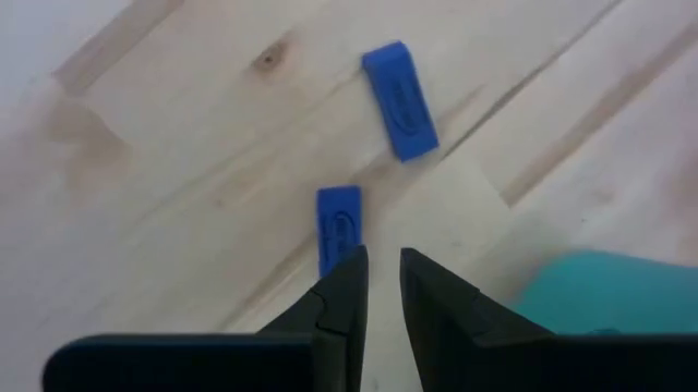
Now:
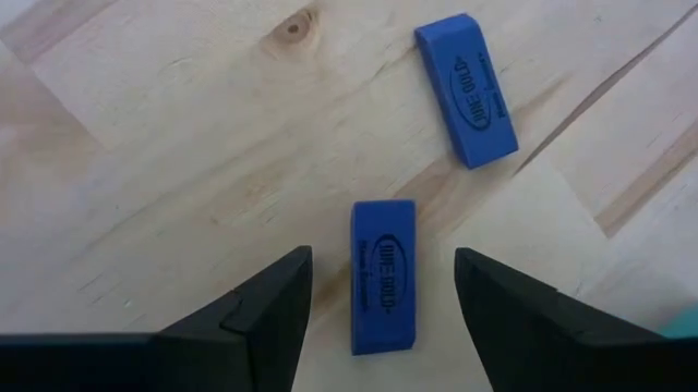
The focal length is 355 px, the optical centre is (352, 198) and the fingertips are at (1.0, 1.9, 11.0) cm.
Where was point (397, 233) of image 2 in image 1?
[348, 210]
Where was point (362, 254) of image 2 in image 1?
[324, 225]
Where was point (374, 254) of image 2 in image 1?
[332, 224]
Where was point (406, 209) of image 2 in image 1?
[354, 193]
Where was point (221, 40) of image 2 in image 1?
[216, 71]
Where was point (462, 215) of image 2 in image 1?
[399, 194]
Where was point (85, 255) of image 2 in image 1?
[128, 230]
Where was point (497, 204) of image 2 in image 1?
[425, 186]
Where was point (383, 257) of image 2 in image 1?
[338, 226]
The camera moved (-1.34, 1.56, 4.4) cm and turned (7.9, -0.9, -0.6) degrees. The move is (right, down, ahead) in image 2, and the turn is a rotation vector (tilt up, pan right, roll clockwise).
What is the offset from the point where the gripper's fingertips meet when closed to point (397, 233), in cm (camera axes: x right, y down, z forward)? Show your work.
Match in image 1: (348, 210)
Lens distortion: small
With the camera's turn undone = (348, 210) rotated by (-7.9, 0.9, 0.6) degrees = (353, 260)
Parallax in x = 353 − 397 = -44 px
Pixels from centre = 353 − 352 = 1 px
Depth = (focal length × move right − pixels from centre × move ahead) / parallax = (355 × (-1.34) − 1 × 4.4) / (-44) = (-475.7 − 4.4) / (-44) = -480.1 / (-44) = 10.9 cm
Right of the camera = (x − centre x) × depth / focal length = (397 − 352) × 10.9 / 355 = 1.4 cm
Down from the camera = (y − centre y) × depth / focal length = (233 − 198) × 10.9 / 355 = 1.1 cm
Offset = (right, down, depth) − fingertips = (1.4, 1.1, 10.9) − (1.0, 1.9, 11.0) = (0.4, -0.8, -0.1) cm
Would closing now pinch that exact spot? yes
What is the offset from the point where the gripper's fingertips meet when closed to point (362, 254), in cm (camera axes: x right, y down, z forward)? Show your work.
Match in image 1: (324, 225)
Lens distortion: small
With the camera's turn undone = (324, 225) rotated by (-7.9, 0.9, 0.6) degrees = (329, 275)
Parallax in x = 329 − 362 = -33 px
Pixels from centre = 329 − 352 = -23 px
Depth = (focal length × move right − pixels from centre × move ahead) / parallax = (355 × (-1.34) − (-23) × 4.4) / (-33) = (-475.7 − (-101.2)) / (-33) = -374.5 / (-33) = 11.3 cm
Right of the camera = (x − centre x) × depth / focal length = (362 − 352) × 11.3 / 355 = 0.3 cm
Down from the camera = (y − centre y) × depth / focal length = (254 − 198) × 11.3 / 355 = 1.8 cm
Offset = (right, down, depth) − fingertips = (0.3, 1.8, 11.3) − (1.0, 1.9, 11.0) = (-0.7, -0.1, 0.3) cm
Would closing now pinch that exact spot? yes
